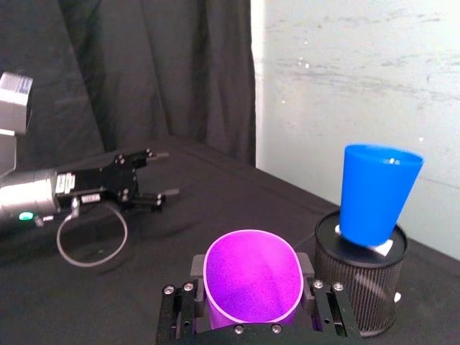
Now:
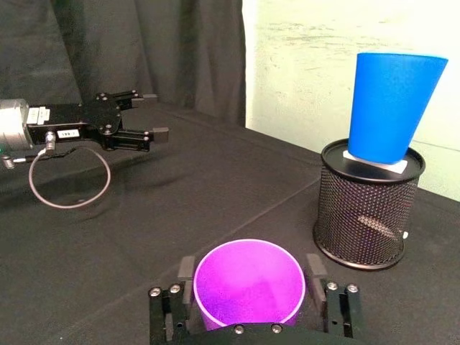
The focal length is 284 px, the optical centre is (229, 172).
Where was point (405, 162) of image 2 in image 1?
[391, 242]
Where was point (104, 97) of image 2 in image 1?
[122, 159]
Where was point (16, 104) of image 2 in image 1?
[47, 175]
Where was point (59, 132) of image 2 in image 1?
[82, 197]
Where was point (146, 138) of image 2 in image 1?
[159, 202]
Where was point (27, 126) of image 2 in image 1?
[56, 195]
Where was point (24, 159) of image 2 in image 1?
[52, 217]
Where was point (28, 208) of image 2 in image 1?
[54, 258]
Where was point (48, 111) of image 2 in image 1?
[73, 178]
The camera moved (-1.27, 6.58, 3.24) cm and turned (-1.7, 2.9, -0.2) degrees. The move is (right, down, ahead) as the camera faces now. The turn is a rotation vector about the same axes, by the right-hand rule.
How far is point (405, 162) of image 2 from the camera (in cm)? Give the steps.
In image 1: (391, 242)
Lens distortion: small
Corrected for the turn = (391, 242) rotated by (1.7, -2.9, 0.2) degrees = (371, 232)
Shift in y = 232 - 162 = 70 px
Pixels from centre = 232 - 172 = 60 px
Depth = (focal length * move down - pixels from centre * move ahead) / shift = (284 * 6.58 - 60 * 3.24) / 70 = (1868.72 - 194.4) / 70 = 1674.32 / 70 = 23.9 cm
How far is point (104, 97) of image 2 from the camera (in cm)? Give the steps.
In image 1: (122, 159)
Lens distortion: small
Corrected for the turn = (122, 159) rotated by (1.7, -2.9, 0.2) degrees = (105, 150)
Shift in y = 150 - 97 = 53 px
Pixels from centre = 150 - 172 = -22 px
Depth = (focal length * move down - pixels from centre * move ahead) / shift = (284 * 6.58 - (-22) * 3.24) / 53 = (1868.72 - (-71.28)) / 53 = 1940 / 53 = 36.6 cm
